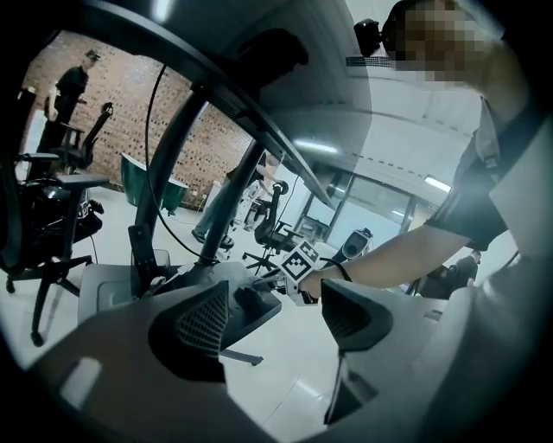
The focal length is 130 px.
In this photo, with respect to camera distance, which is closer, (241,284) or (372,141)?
(241,284)

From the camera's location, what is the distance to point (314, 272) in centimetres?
29.0

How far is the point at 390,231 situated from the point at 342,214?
1269 millimetres

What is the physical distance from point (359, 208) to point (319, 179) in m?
3.29

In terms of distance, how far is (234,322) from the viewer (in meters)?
0.24

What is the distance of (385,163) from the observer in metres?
2.37

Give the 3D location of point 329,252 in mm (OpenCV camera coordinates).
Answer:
(1139, 706, 2594)

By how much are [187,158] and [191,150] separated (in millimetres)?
181

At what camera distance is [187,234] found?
1.68m

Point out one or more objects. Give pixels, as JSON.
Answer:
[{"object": "base plate", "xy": [112, 282]}]

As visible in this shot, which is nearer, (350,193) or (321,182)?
(321,182)

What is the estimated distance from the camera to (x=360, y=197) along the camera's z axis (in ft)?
9.94

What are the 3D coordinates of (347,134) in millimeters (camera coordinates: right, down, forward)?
(294, -345, 438)

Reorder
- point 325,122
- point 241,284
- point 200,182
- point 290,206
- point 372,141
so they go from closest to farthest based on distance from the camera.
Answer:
1. point 325,122
2. point 241,284
3. point 372,141
4. point 200,182
5. point 290,206

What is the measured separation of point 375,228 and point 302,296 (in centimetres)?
339.1

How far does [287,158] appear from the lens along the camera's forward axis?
1.020ft

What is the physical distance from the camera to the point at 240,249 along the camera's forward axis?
2.13 m

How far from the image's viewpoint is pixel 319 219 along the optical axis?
348.9cm
